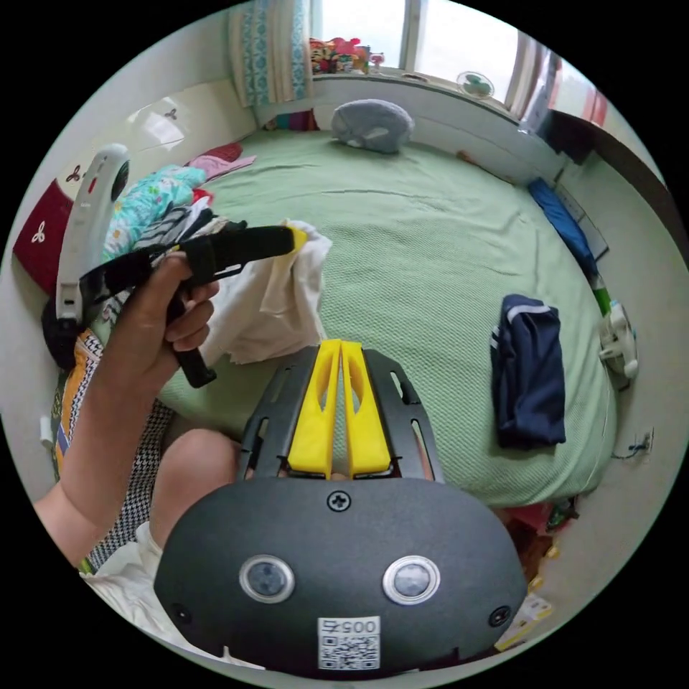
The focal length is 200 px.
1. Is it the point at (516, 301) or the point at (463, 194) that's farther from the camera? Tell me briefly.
The point at (463, 194) is farther.
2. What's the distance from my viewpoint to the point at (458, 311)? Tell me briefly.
36.3 cm.
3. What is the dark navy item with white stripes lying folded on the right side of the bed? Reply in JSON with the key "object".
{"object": "folded piece of clothing"}
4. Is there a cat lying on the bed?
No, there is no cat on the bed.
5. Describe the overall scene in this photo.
This is a fisheye view of a small bedroom with a bed pushed near a window, its cover a pale green. A person is holding a gripper device that has hold of a white cloth, while a second gripper with yellow fingers points forward in the foreground. Clothes and other fabrics are piled along the left side, and small items sit on the windowsill.
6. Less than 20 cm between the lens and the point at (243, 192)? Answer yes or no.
No.
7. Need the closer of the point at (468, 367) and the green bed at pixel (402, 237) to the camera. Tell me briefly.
The point at (468, 367), I think.
